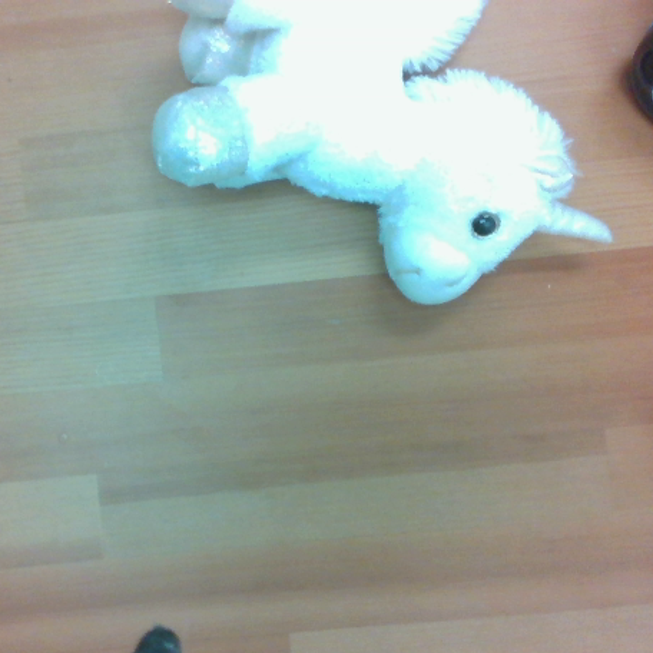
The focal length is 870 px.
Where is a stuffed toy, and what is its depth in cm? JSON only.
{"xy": [373, 129], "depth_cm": 39.1}
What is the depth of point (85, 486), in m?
0.450
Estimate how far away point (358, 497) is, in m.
0.444
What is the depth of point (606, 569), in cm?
43.9
